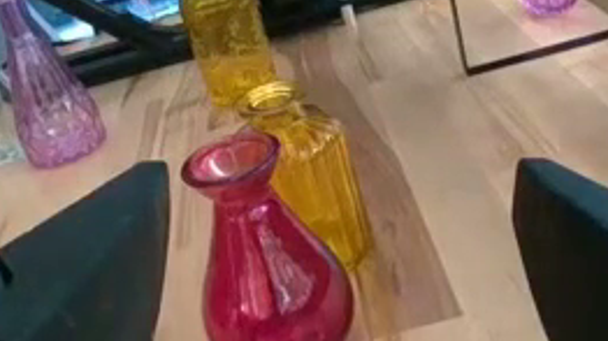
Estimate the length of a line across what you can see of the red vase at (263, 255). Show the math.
True size: about 5.1 cm
Edge pixels: (204, 285), (310, 232)
Apparent size = sqrt((310 - 204)^2 + (285 - 232)^2) = 119 px
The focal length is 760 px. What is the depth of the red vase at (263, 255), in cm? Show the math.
Distance from the camera = focal length * true size / apparent size = 760 * 5.1 / 119 = 32.6 cm
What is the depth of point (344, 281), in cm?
33.6
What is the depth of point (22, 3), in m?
0.603
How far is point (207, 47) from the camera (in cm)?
62.3
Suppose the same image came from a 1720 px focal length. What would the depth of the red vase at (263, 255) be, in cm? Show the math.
Distance from the camera = focal length * true size / apparent size = 1720 * 5.1 / 119 = 73.7 cm
